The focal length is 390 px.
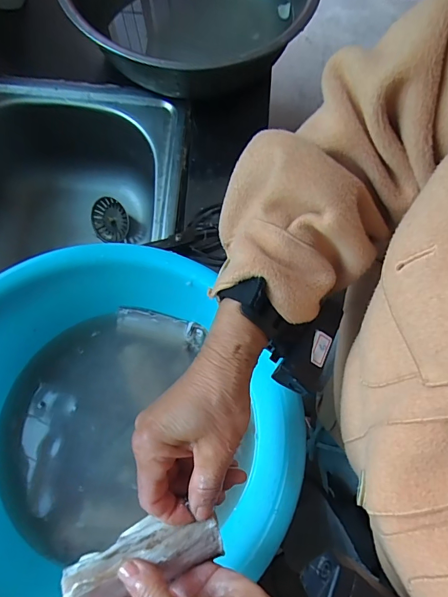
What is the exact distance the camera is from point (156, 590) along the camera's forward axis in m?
0.218

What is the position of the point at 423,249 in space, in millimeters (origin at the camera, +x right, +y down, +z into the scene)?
(95, -22, 186)

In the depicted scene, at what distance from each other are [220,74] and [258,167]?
1.045 ft

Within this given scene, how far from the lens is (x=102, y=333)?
44.6 centimetres

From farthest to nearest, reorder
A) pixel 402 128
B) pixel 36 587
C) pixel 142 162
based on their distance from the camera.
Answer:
pixel 142 162 → pixel 36 587 → pixel 402 128

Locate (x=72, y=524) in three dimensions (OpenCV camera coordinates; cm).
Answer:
(-15.3, 23.0, 37.8)

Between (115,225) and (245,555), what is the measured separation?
0.540m

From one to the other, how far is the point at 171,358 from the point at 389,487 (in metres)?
0.286

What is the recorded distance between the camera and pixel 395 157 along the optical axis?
9.62 inches

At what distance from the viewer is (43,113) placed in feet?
1.996

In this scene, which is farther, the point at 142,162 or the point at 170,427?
the point at 142,162

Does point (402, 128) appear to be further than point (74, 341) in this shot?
No

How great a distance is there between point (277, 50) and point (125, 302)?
37.9 centimetres

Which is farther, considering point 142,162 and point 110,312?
point 142,162

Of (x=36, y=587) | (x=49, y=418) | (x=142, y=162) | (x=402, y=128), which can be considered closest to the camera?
(x=402, y=128)

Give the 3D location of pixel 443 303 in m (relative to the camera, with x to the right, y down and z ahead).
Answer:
(0.098, 0.003, 0.170)

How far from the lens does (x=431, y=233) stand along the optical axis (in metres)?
0.184

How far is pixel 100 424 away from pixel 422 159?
0.374 m

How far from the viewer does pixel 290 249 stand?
25.9 cm

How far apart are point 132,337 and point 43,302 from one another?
0.099 meters

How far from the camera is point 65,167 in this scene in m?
0.666

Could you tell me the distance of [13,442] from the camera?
0.406 meters

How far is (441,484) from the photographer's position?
0.183m
